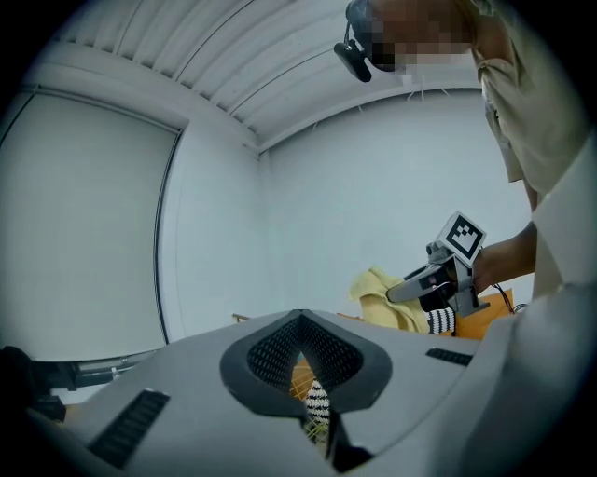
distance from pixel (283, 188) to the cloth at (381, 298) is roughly 164 centimetres
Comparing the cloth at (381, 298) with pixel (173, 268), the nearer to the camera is the cloth at (381, 298).
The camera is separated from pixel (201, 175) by 107 centimetres.
